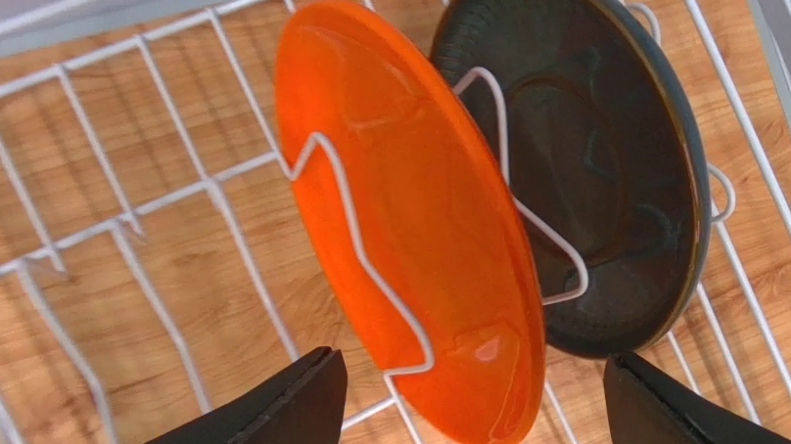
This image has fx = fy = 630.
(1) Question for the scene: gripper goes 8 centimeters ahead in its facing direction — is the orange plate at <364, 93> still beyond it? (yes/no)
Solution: no
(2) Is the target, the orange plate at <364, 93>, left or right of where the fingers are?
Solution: left
